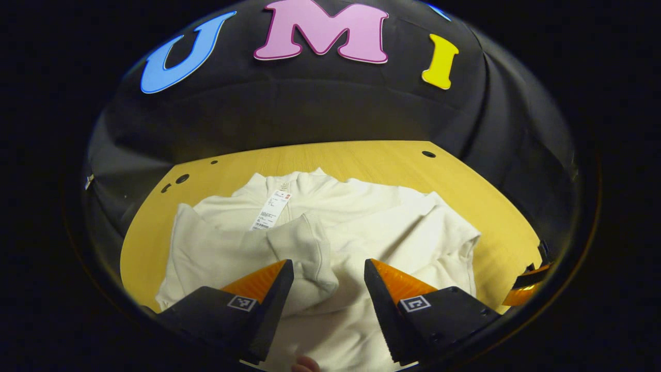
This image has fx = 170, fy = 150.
Depth of the spot at (x=370, y=291) from the viewer?
1: 16.5cm
2: 10.1cm
2: 10.1cm
Let me know whether the spot at (x=240, y=159) is farther from the camera than 100cm.
1: Yes
2: No
2: No
Which object has the greater depth, the spot at (x=328, y=308) or the spot at (x=388, y=305)?
1: the spot at (x=388, y=305)
2: the spot at (x=328, y=308)
2: the spot at (x=328, y=308)
Compute the depth of the spot at (x=319, y=123) in camera coordinates.
1: 23.8cm
2: 88.9cm
3: 12.3cm
4: 46.0cm
4: 46.0cm
